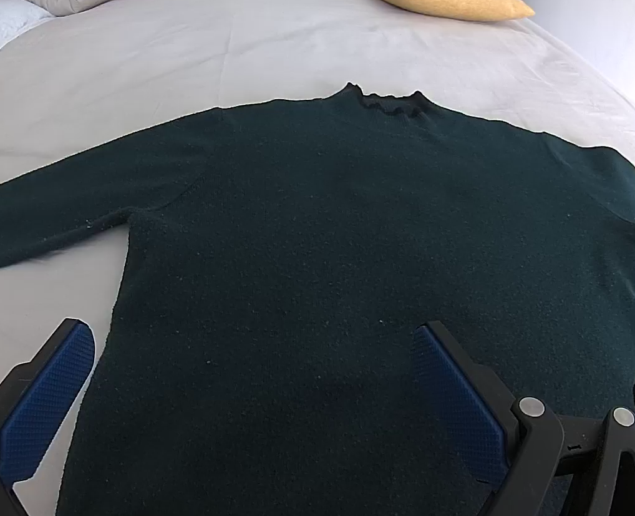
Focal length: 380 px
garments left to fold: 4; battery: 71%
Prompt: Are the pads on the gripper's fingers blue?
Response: Yes, the pads on the gripper's fingers are blue.

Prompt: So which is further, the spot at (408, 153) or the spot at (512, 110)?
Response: spot at (512, 110)

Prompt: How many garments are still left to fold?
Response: 4 garments

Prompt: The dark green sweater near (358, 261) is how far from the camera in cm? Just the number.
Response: 30.7

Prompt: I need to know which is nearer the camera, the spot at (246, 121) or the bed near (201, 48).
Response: spot at (246, 121)

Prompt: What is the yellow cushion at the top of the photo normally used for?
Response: It is normally used for resting against or for decorating a bed or seat.

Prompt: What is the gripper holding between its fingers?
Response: Nothing; its fingers are open

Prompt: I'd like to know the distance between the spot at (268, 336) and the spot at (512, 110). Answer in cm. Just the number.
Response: 56.4

